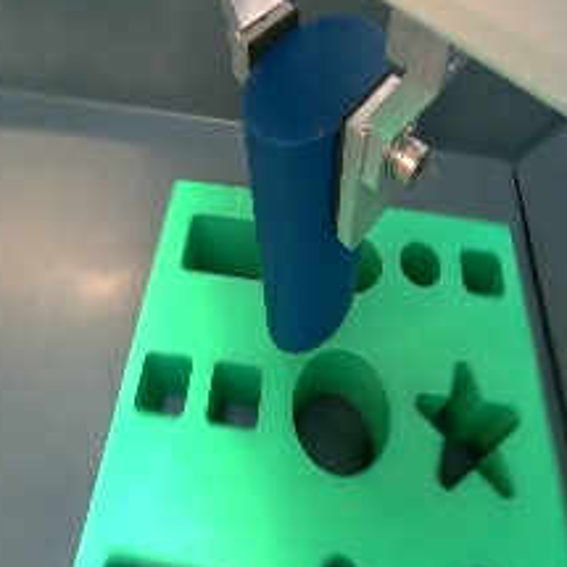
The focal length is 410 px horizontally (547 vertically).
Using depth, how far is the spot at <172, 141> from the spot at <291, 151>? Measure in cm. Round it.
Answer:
Close to 29 cm.
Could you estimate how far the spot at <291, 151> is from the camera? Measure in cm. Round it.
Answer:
It's roughly 11 cm from the lens.
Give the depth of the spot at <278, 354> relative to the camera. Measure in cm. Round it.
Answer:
Estimated at 24 cm.
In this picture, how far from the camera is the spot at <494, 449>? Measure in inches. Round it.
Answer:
That's 10 in.
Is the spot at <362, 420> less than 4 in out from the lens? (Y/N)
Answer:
N
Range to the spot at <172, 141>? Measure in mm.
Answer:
Roughly 373 mm from the viewpoint.
